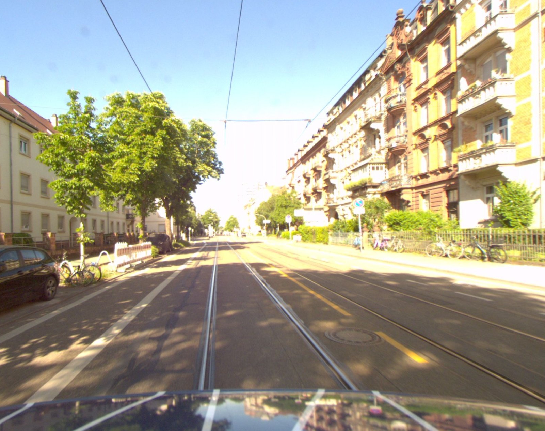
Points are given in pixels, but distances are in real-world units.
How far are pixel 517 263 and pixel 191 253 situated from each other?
62.6 feet

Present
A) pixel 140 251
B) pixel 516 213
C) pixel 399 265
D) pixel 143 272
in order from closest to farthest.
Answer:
pixel 143 272 < pixel 399 265 < pixel 140 251 < pixel 516 213

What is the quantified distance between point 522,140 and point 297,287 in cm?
1788

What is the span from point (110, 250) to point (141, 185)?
23.7 ft

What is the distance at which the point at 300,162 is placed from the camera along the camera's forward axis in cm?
6545

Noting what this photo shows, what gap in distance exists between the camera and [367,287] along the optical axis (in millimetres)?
9113

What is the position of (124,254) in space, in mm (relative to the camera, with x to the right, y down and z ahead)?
(-7254, 1855, 13850)

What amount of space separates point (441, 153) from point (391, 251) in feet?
33.9

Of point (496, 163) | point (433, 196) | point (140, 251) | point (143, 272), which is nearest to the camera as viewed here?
point (143, 272)

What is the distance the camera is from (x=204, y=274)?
12.1 metres

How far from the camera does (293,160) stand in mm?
73206

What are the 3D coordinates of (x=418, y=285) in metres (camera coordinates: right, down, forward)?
(3.89, 1.98, 9.40)

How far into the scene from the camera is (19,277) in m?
5.76

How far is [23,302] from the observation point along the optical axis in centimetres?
617

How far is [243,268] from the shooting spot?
13.3 meters

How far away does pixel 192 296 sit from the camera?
787 cm

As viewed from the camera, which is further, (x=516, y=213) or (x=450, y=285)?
(x=516, y=213)

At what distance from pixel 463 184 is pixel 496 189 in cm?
248

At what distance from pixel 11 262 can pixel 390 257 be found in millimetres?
16588

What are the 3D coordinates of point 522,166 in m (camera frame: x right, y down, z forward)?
(13.28, -2.61, 20.09)

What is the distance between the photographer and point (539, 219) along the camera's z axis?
19.1 meters

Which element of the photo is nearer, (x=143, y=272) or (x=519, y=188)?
(x=143, y=272)

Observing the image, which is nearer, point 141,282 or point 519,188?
point 141,282
